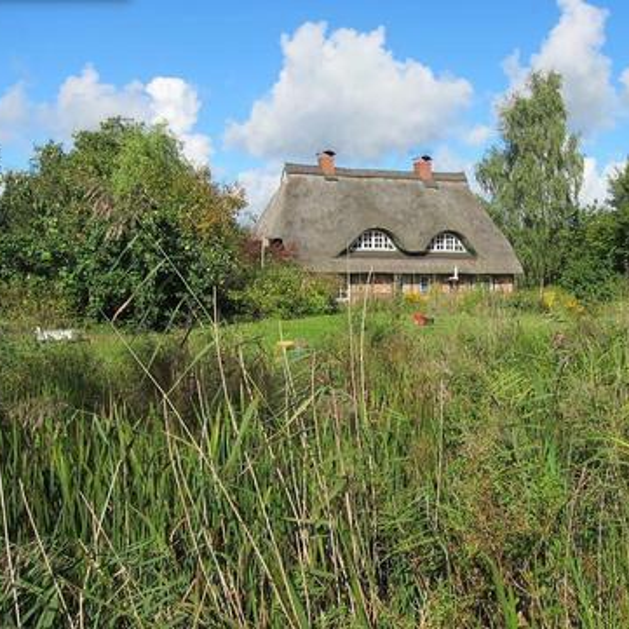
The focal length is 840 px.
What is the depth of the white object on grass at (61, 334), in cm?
712.1
